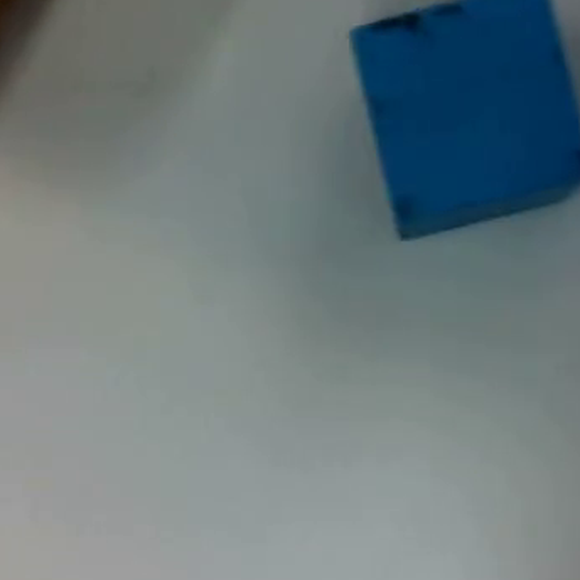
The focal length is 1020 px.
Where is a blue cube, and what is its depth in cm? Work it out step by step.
Pixel: (469, 108)
Opposite edges: (375, 133), (572, 82)
Size in the image = √((572 - 375)² + (133 - 82)²) = 203 px
Physical size ≈ 4.9 cm
Depth = focal length × physical size / size in the image = 1020 × 4.9 / 203 = 24.6 cm
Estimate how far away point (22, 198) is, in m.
0.314
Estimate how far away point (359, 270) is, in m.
0.305
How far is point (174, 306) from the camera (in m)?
0.311
